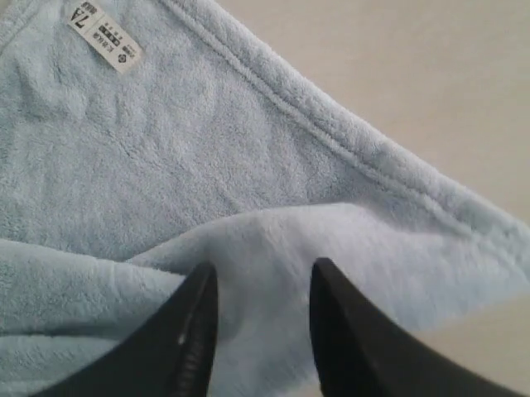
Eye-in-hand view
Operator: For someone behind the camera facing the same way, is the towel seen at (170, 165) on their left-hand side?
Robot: Yes
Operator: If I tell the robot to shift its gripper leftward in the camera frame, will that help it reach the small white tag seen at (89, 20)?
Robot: Yes
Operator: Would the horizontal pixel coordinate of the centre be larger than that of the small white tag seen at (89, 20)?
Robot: Yes
